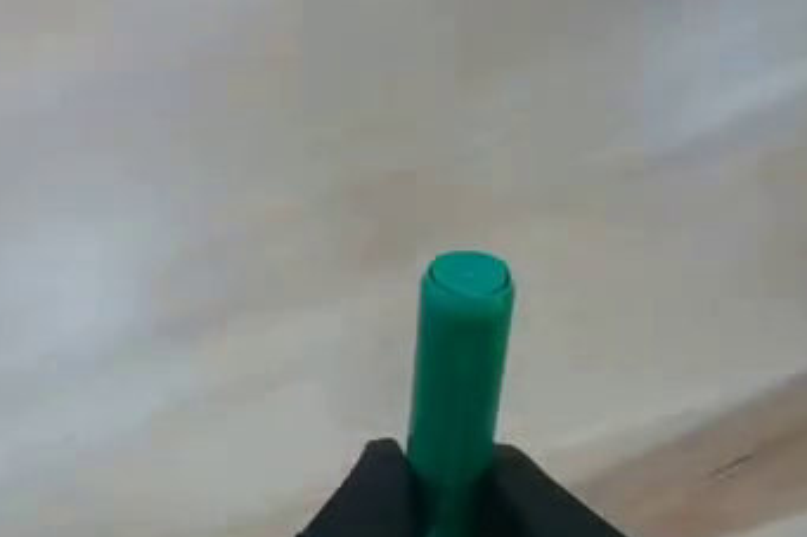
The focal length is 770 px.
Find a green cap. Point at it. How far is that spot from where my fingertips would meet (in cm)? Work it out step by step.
Where the fingertips would meet: pixel (455, 488), depth ≈ 11.0 cm
Green cap: pixel (465, 285), depth ≈ 8.6 cm
Forward = object depth - fingertip depth = 8.6 - 11.0 = -2.4 cm
Right of the fingertips ≈ -0.1 cm
Down from the fingertips ≈ -2.7 cm
Distance = √(forward² + right² + down²) = √((-2.4)² + (-0.1)² + (-2.7)²) = 3.6 cm
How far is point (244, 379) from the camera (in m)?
0.198
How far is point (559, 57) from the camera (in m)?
0.172
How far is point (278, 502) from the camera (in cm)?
21.0
